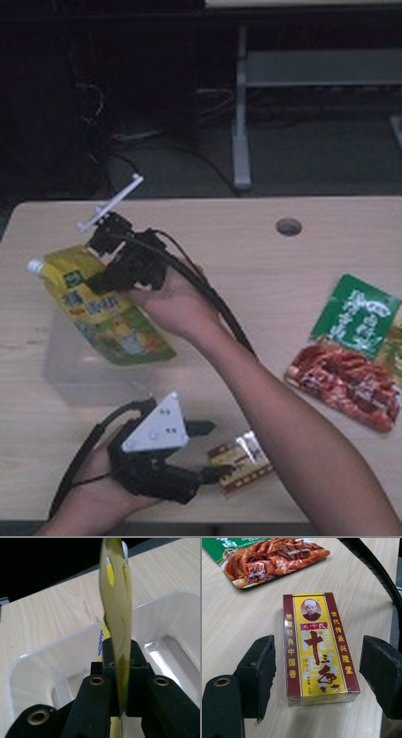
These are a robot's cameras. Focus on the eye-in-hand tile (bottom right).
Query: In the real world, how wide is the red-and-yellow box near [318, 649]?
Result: Just about 5.6 cm.
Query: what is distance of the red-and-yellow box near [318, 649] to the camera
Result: The depth is 16.4 cm.
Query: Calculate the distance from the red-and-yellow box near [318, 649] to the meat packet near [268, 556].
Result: 18.7 cm or so.
